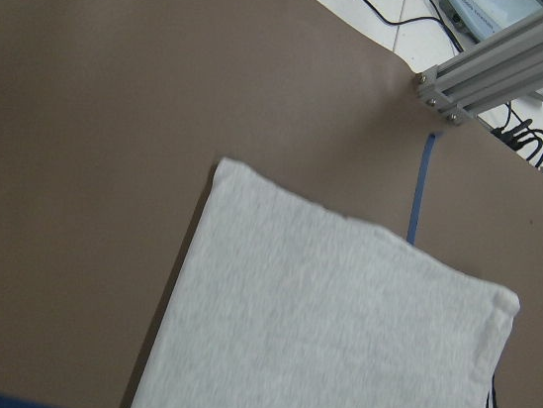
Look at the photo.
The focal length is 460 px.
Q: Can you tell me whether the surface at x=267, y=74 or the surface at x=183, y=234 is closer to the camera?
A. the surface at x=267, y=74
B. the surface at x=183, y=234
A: B
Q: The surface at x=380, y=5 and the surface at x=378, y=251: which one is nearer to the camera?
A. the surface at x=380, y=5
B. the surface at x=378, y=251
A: B
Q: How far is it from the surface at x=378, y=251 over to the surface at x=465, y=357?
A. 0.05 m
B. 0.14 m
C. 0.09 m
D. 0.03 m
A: B
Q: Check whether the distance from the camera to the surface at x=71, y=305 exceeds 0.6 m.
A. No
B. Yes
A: A
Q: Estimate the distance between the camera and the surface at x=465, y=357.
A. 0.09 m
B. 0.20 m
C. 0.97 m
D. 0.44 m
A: D
